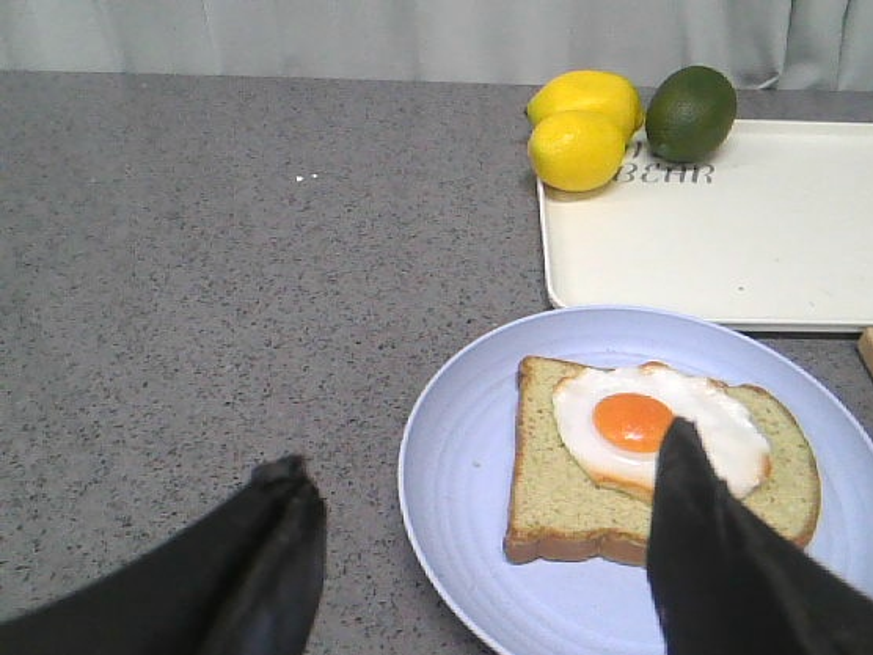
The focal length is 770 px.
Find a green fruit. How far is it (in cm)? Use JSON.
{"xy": [693, 109], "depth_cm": 58.3}
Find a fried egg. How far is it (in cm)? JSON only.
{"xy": [616, 415], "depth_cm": 36.5}
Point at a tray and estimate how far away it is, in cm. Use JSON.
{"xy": [810, 226], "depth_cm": 56.0}
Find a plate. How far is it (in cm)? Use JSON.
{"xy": [573, 624], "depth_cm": 32.1}
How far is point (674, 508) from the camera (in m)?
0.109
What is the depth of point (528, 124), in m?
0.668
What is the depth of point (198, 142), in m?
0.622
